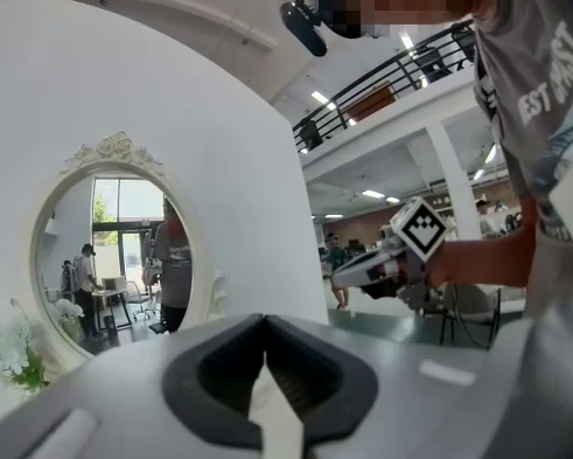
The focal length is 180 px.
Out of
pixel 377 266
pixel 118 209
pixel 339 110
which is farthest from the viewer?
pixel 339 110

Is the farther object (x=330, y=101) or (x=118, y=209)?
(x=330, y=101)

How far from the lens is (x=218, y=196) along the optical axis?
0.618 meters

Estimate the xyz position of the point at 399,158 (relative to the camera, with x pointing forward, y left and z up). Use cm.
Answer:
(334.8, -242.8, 147.9)

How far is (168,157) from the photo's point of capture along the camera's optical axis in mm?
496

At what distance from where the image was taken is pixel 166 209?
1.517ft

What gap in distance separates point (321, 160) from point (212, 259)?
321.2 centimetres

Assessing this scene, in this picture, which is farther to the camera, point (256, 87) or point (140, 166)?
point (256, 87)

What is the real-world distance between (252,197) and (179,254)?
1.259ft

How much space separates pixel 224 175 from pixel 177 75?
570mm

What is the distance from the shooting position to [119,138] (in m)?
0.340

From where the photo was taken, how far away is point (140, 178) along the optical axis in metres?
0.412

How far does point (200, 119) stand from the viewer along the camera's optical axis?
0.613m

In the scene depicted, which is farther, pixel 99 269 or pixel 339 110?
pixel 339 110

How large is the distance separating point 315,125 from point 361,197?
2688 mm

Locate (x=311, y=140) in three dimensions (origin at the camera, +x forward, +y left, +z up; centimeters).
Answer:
(363.8, -57.2, 193.4)

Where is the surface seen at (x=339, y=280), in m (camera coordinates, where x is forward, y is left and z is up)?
(0.279, -0.086, -0.082)

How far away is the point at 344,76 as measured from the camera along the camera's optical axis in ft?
14.755

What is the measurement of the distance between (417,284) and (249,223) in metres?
0.586

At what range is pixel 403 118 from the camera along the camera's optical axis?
209.3cm

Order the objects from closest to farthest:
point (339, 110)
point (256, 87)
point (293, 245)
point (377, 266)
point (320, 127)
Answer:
point (377, 266)
point (293, 245)
point (339, 110)
point (320, 127)
point (256, 87)

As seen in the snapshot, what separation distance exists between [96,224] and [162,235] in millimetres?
201

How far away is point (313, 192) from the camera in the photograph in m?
4.487
